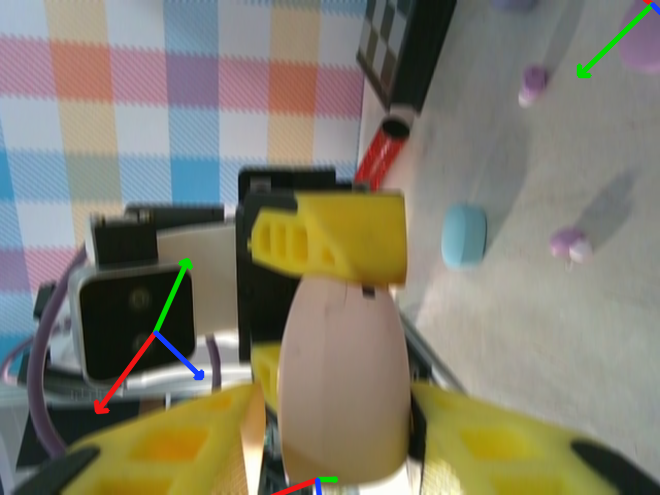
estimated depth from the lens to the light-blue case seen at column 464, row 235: 36 centimeters
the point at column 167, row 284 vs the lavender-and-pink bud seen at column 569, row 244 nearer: the point at column 167, row 284
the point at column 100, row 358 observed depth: 15 centimeters
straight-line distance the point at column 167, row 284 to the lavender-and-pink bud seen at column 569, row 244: 24 centimeters
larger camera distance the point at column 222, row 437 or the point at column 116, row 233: the point at column 116, row 233
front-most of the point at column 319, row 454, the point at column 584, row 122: the point at column 319, row 454
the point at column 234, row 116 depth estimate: 73 centimeters
